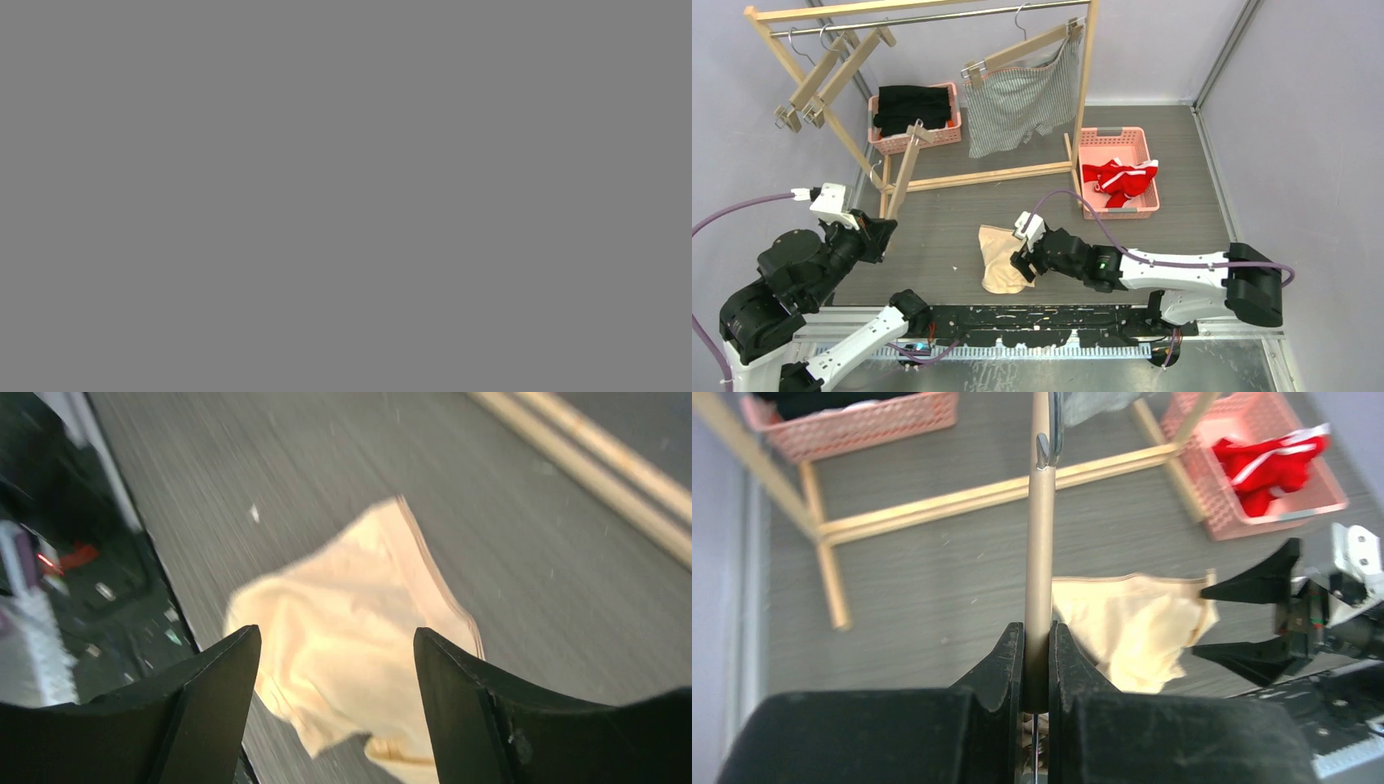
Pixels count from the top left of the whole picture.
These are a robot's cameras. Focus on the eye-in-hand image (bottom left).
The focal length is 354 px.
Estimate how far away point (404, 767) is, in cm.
24.2
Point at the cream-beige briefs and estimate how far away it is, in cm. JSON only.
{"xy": [351, 629], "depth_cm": 26.9}
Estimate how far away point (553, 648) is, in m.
0.293
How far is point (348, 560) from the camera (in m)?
0.318
